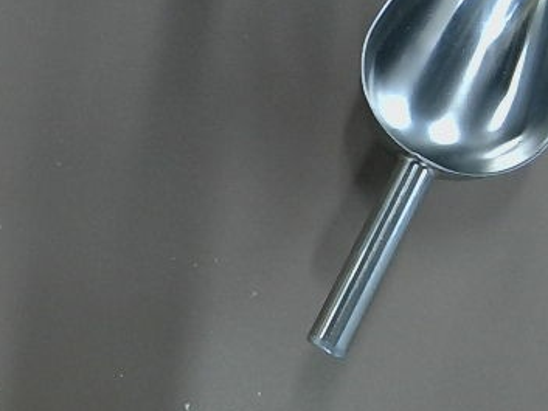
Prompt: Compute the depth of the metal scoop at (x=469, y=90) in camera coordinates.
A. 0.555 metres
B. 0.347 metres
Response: B

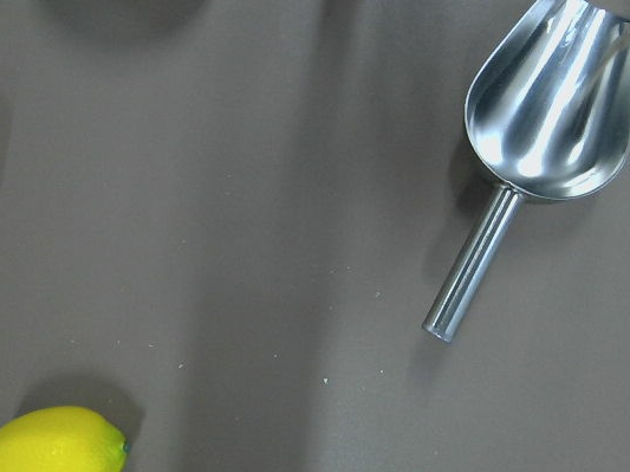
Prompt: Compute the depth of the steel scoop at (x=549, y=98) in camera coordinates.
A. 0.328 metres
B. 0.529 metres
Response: A

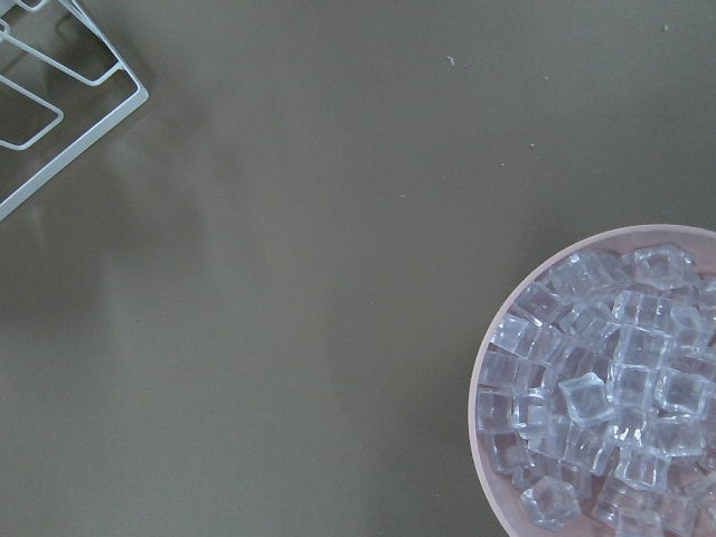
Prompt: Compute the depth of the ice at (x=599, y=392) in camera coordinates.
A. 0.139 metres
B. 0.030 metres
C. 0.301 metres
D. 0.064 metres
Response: C

